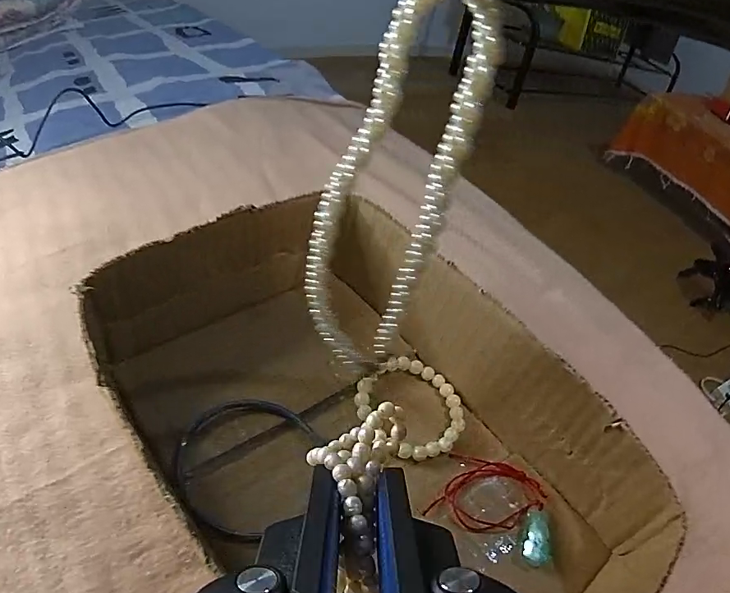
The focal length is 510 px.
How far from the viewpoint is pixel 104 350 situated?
239mm

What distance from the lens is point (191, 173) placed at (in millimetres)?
406

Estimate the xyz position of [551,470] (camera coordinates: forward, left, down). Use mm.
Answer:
(239, -98, 88)

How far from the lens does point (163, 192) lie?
0.38 m

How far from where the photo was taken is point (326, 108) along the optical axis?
549mm

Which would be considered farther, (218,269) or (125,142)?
(125,142)

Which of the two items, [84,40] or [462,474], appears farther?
[84,40]

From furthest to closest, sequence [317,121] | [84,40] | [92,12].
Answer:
[92,12] > [84,40] > [317,121]

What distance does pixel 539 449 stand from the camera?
0.796ft

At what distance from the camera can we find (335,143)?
485 mm

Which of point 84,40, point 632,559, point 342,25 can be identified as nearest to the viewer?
point 632,559

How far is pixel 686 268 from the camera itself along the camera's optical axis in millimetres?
1143

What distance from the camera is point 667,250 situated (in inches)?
46.73

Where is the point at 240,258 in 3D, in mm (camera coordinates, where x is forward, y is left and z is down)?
(281, 71, -23)

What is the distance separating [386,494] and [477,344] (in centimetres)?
16.6

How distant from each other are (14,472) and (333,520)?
0.20 meters

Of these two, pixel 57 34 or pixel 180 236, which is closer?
pixel 180 236

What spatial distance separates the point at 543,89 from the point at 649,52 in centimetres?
71.0

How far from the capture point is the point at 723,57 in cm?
207.2

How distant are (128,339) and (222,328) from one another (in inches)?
2.20

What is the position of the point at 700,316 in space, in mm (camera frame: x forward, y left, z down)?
(1000, -788, 25)

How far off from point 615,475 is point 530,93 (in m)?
2.02

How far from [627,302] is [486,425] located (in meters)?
0.87
